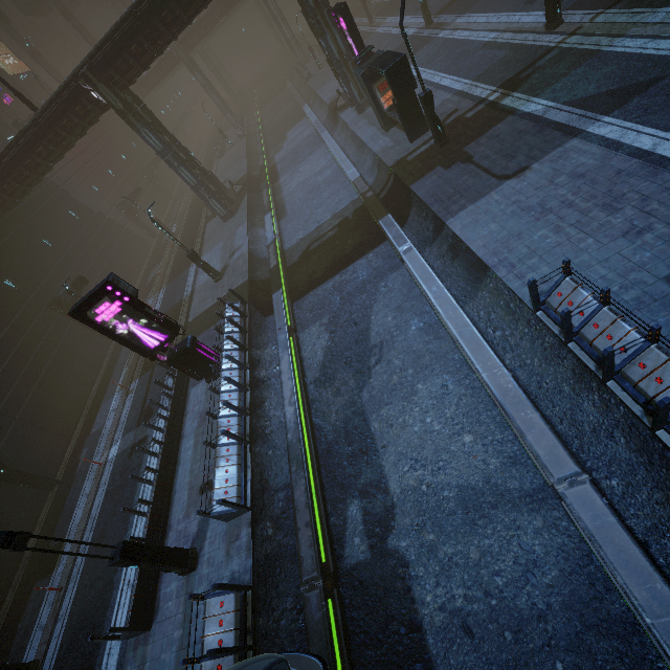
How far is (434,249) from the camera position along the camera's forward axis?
45.0 ft

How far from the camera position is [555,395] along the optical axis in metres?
8.39

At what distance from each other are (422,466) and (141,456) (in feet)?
42.9

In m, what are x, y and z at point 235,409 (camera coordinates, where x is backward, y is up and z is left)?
(-12.54, -2.80, 3.74)

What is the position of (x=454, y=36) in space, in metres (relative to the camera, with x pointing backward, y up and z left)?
(-23.25, 20.74, -8.32)

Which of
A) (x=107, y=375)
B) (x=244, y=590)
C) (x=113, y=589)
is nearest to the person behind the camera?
(x=244, y=590)

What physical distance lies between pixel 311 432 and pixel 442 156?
1372cm

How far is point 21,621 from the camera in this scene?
44.9 feet

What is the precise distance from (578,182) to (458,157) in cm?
579

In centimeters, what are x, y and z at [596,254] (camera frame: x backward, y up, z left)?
(-891, 213, -695)

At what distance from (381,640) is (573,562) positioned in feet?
15.1

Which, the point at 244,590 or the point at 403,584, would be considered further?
the point at 244,590

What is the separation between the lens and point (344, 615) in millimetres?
8453

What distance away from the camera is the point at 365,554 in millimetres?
8977

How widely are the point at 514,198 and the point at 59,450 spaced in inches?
1068

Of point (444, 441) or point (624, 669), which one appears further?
point (444, 441)

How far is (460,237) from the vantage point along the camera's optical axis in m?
12.1

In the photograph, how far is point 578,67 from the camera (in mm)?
13766

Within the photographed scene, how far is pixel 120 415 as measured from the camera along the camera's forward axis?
19.2 metres

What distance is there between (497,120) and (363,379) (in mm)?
12923

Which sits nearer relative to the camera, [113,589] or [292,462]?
[292,462]

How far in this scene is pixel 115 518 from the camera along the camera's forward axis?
1402 centimetres

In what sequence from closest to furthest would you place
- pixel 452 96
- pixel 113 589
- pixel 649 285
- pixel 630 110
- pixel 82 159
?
pixel 649 285
pixel 630 110
pixel 113 589
pixel 452 96
pixel 82 159
